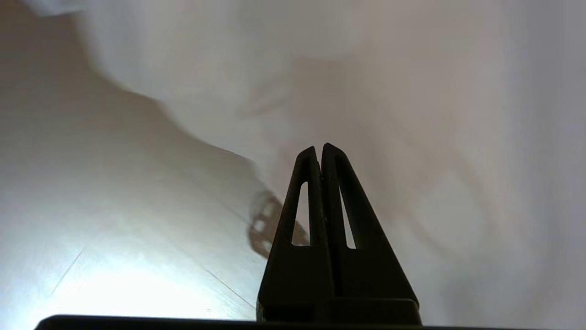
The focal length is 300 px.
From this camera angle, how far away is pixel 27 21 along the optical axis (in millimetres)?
241

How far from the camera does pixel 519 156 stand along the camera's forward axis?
0.208 meters

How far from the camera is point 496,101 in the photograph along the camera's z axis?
0.206 m
